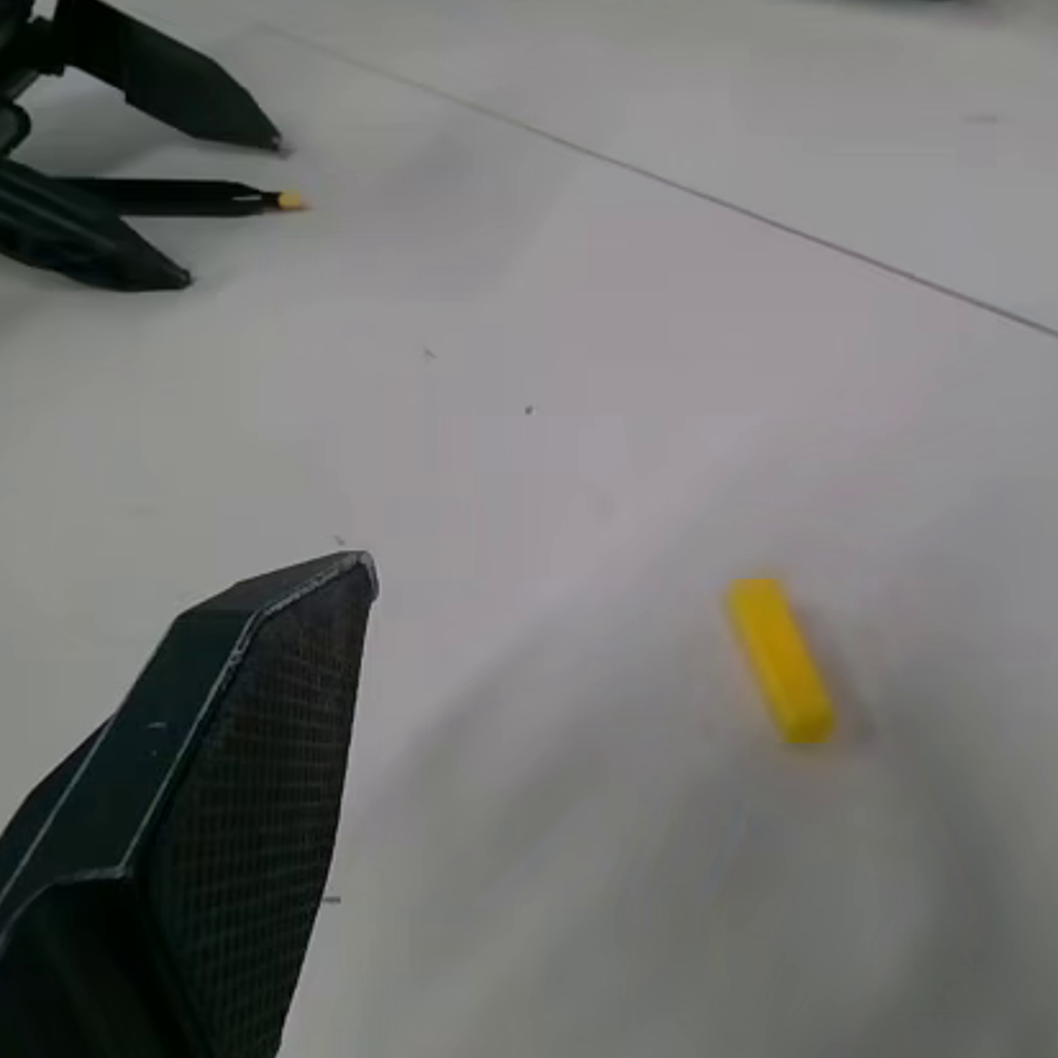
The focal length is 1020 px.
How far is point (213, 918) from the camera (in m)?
0.065
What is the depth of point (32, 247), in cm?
28.1
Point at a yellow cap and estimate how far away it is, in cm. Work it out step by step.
Pixel: (759, 608)
Opposite edges: (747, 580), (816, 740)
Span in the image = √((816 - 747)² + (740 - 580)²) = 174 px
Actual span ≈ 3.5 cm
Distance from the camera = focal length · actual span / span in the image = 1020 · 3.5 / 174 = 20.5 cm
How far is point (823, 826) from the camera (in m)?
0.177
